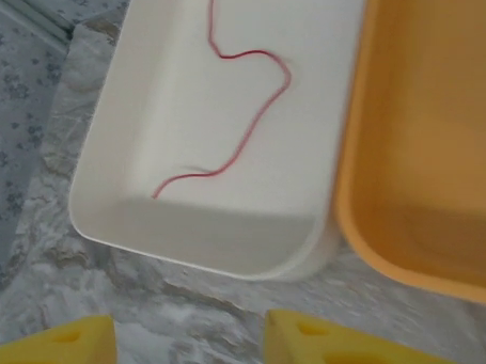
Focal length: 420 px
| the white tray at x=175, y=110 offset from gripper (L/R) | 0.010 m to the left. |
| forward distance from the jaw tips along the gripper's axis to the orange tray at x=432, y=187 | 0.194 m. |
| the orange tray at x=432, y=187 left/right of gripper | Right. |
| the white tray at x=175, y=110 distance from lens | 0.471 m. |
